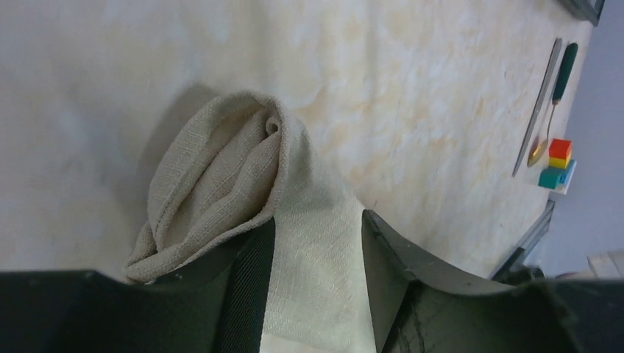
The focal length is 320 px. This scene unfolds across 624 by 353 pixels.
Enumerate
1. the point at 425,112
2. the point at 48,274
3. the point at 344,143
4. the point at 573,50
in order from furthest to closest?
the point at 573,50 → the point at 425,112 → the point at 344,143 → the point at 48,274

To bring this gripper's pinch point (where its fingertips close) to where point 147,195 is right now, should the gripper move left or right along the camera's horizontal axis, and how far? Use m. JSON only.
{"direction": "left", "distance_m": 0.062}

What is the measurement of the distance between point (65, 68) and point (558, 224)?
89.3cm

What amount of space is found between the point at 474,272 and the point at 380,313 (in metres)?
0.391

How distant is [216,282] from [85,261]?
71 millimetres

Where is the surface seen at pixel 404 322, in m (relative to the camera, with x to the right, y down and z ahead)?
(0.021, 0.034, 0.075)

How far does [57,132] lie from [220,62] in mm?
58

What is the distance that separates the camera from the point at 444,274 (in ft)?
0.244

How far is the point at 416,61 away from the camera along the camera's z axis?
21.1 cm

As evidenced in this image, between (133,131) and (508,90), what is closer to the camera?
(133,131)

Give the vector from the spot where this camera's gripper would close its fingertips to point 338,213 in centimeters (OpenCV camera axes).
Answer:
(1.1, 0.1, 2.4)

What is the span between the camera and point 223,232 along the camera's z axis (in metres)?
0.111

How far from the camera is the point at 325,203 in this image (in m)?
0.163

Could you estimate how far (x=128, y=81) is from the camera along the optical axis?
103 millimetres

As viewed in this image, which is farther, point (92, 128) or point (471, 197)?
point (471, 197)

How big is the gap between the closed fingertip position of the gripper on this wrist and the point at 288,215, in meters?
0.014

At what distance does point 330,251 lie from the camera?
177 mm

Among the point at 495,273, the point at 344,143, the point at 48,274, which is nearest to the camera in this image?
the point at 48,274

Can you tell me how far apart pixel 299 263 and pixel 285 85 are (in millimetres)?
89

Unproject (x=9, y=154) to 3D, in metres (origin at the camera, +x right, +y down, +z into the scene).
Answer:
(-0.086, -0.006, 0.088)

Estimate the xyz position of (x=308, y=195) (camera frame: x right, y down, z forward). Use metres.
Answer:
(-0.004, 0.009, 0.152)

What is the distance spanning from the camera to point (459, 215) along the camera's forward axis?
33.6cm

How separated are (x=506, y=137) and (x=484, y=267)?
0.647 ft

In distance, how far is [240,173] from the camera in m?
0.121

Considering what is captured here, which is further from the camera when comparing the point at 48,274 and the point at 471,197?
the point at 471,197

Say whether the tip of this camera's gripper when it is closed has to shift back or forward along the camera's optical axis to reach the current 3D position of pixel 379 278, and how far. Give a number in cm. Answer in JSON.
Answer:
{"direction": "back", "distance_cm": 4.7}

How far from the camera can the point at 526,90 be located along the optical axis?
38.1cm
